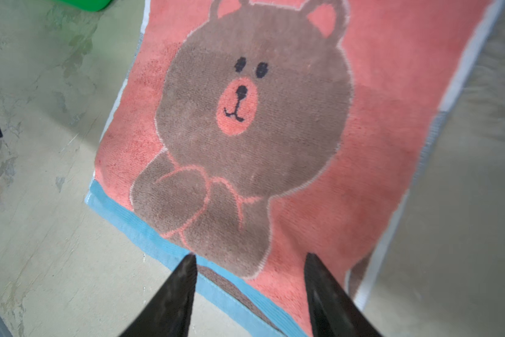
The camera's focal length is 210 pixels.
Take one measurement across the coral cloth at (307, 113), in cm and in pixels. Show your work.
Physical size ≈ 25.3 cm
Endpoints: (142, 38), (417, 163)
Size in pixels = √((417 - 142)² + (163 - 38)²) = 302 px
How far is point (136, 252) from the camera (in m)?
0.190
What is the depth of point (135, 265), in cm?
18.9
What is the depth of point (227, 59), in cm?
16.4
